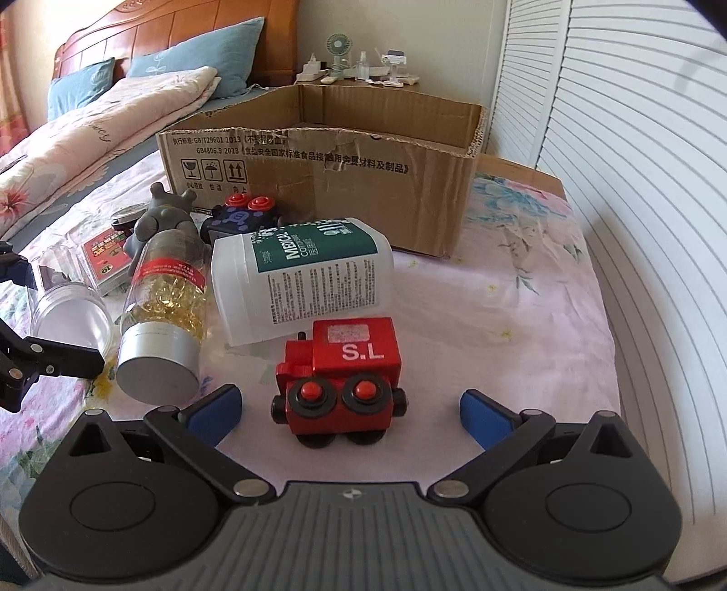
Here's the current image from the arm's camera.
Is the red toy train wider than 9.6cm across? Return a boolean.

false

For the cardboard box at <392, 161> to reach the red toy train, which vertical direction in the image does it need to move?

down

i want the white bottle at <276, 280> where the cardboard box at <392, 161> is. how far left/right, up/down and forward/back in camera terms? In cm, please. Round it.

right: 6cm, up: 7cm, forward: 4cm

